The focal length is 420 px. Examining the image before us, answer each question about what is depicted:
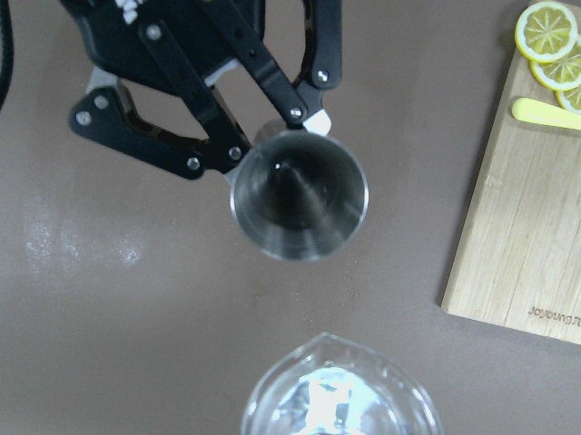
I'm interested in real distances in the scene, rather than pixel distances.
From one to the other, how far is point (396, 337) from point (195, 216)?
255 millimetres

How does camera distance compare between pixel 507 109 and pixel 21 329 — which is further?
pixel 21 329

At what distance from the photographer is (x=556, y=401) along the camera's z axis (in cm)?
46.7

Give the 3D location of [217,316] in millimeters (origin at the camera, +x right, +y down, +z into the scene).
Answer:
(-81, 110, 456)

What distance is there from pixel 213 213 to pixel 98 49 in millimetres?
281

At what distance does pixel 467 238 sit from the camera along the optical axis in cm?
43.4

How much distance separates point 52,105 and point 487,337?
526 mm

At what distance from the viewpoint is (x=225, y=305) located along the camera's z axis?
0.46 meters

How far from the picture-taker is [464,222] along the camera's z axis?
1.466 feet

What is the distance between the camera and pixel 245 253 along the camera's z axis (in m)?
0.45

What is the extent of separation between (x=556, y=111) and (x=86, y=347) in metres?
0.55

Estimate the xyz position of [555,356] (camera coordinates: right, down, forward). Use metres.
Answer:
(0.291, 0.156, 0.462)

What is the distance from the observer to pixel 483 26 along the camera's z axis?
427 millimetres

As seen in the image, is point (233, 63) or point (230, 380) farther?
point (230, 380)

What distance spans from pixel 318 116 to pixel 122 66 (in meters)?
0.09

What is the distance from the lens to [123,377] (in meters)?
0.46

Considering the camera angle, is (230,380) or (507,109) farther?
(230,380)

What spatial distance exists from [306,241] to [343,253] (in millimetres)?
270

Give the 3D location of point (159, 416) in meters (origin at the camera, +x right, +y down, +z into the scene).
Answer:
(-0.147, 0.223, 0.467)

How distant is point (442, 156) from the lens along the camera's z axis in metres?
0.44

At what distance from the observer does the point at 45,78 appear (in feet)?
1.41

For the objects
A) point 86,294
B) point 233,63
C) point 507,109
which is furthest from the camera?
point 86,294

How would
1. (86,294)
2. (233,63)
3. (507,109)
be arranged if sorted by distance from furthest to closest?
(86,294), (507,109), (233,63)
